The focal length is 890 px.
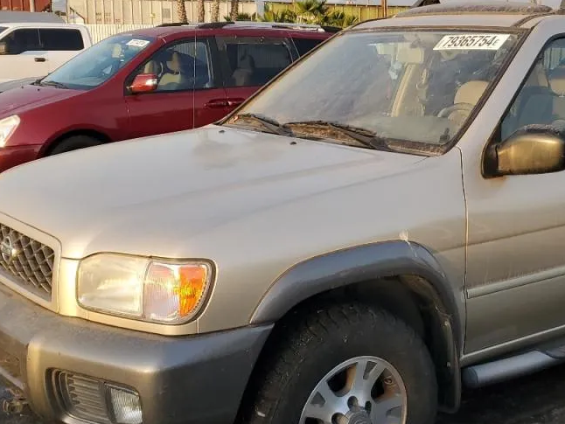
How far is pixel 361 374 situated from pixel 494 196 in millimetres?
895

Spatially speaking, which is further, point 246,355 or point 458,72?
point 458,72

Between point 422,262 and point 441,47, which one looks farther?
point 441,47

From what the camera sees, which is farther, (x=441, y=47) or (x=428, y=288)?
(x=441, y=47)

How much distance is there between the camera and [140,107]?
338 inches

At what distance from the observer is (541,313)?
3674 millimetres

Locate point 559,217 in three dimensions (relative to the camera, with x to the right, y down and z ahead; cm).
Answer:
(114, 2, 360)

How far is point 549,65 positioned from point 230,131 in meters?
1.49

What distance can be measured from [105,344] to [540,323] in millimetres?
1881

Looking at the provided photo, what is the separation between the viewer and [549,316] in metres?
3.72

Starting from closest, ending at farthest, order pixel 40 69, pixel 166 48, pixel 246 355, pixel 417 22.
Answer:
pixel 246 355 → pixel 417 22 → pixel 166 48 → pixel 40 69

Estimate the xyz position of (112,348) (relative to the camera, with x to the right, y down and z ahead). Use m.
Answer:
(-0.51, 0.42, 2.77)

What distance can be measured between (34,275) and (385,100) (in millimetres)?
1645

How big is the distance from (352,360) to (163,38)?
6.34 m

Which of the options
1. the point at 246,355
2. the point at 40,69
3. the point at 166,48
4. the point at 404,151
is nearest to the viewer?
the point at 246,355

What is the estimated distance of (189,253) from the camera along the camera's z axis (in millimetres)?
2780

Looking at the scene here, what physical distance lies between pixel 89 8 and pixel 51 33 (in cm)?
2747

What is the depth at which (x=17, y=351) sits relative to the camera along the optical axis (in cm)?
298

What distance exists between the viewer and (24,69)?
18494 mm

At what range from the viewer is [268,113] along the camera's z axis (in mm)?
4359

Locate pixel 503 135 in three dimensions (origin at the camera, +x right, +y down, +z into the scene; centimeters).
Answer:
(87, -30, 349)

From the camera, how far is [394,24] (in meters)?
4.41

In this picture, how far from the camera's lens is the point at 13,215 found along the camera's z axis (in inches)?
134
